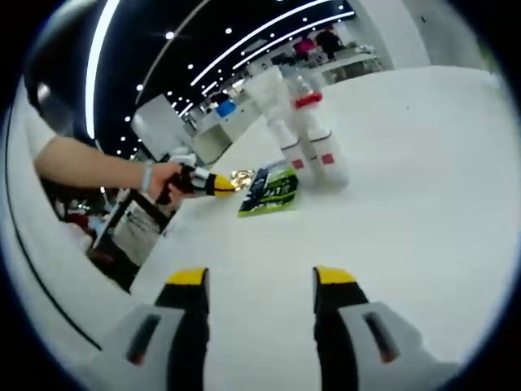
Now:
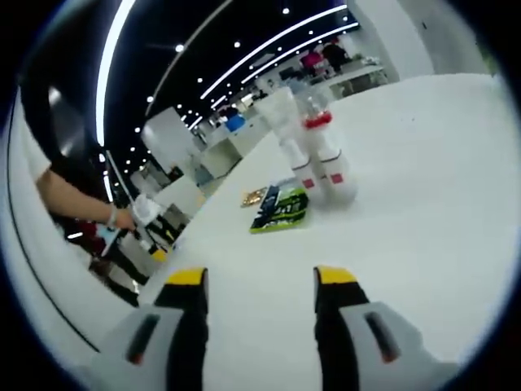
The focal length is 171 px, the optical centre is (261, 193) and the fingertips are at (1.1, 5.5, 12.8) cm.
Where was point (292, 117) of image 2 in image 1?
[281, 98]
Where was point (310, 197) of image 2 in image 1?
[300, 179]
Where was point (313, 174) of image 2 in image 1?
[302, 155]
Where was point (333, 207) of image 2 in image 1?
[323, 189]
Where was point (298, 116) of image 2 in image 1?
[287, 96]
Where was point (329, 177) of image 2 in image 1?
[319, 157]
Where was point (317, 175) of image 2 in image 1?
[306, 156]
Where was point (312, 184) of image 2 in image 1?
[301, 165]
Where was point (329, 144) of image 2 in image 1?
[319, 123]
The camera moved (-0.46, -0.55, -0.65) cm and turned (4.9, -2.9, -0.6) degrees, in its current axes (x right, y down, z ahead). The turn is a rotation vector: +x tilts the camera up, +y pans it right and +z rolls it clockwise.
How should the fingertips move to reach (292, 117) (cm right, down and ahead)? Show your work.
Match in image 1: (281, 98)
Lens distortion: too large to triangulate
Depth by eye: about 22.3 cm
Right of the camera: about 4.4 cm
Down from the camera: about -10.8 cm
From the fingertips = (right, down, depth) - fingertips = (4.4, -10.8, 22.3) - (1.1, 5.5, 12.8) = (3.3, -16.3, 9.5) cm
If I closed now, would that point be between the fingertips? no
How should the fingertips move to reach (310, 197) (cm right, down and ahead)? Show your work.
Match in image 1: (300, 179)
Lens distortion: small
Corrected for the turn = (300, 179) rotated by (-4.9, 2.9, 0.6) degrees = (309, 194)
Shift in y = 194 - 197 = -3 px, too small to triangulate
Depth by eye: about 25.8 cm
Right of the camera = (x - centre x) * depth / focal length = (310 - 261) * 25.8 / 171 = 7.4 cm
Down from the camera = (y - centre y) * depth / focal length = (197 - 193) * 25.8 / 171 = 0.6 cm
From the fingertips = (right, down, depth) - fingertips = (7.4, 0.6, 25.8) - (1.1, 5.5, 12.8) = (6.3, -4.9, 13.0) cm
If I closed now, would that point be between the fingertips? no
